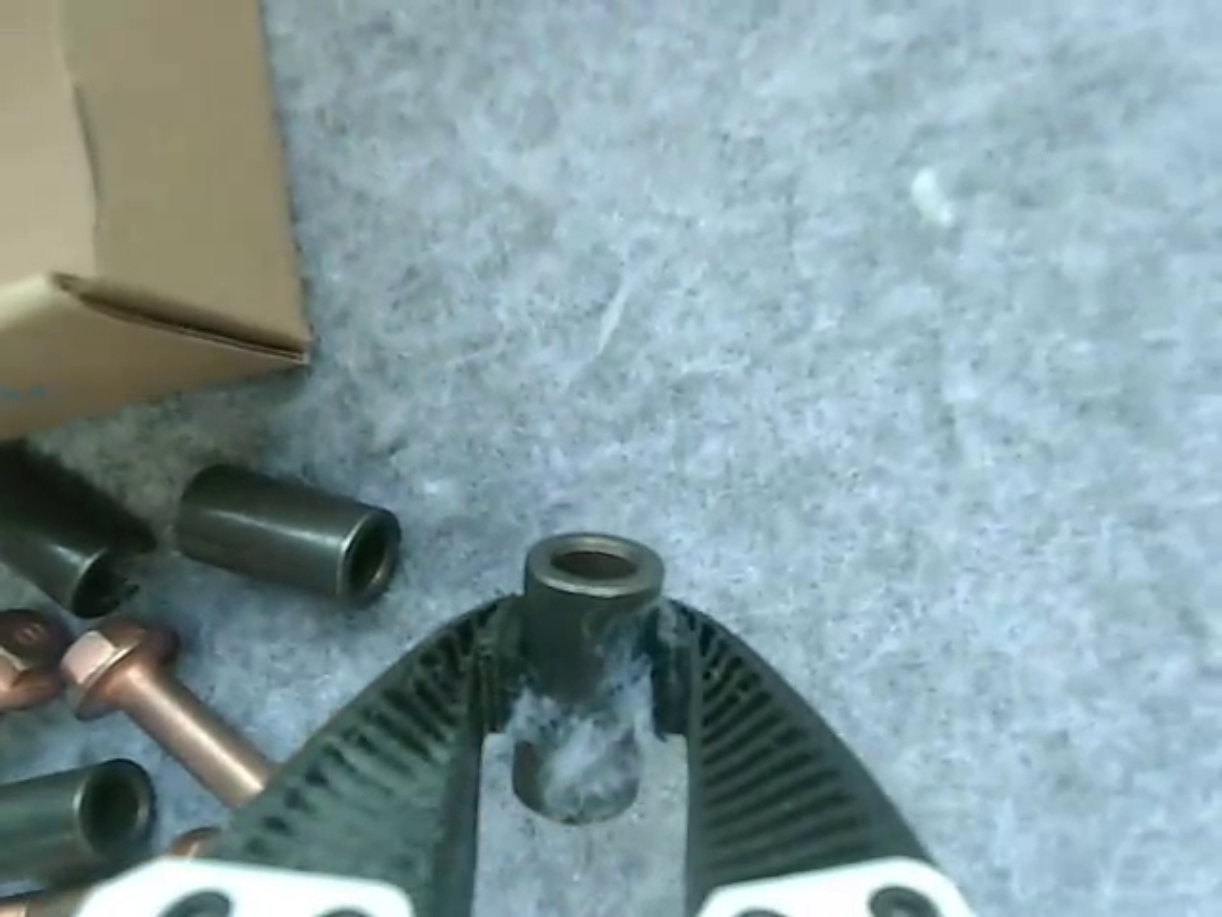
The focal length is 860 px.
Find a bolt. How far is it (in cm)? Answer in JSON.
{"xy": [117, 663], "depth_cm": 15.3}
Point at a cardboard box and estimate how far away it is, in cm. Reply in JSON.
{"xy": [149, 285], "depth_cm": 11.8}
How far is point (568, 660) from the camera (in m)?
0.11
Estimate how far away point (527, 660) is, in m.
0.12
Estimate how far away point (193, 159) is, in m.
0.13
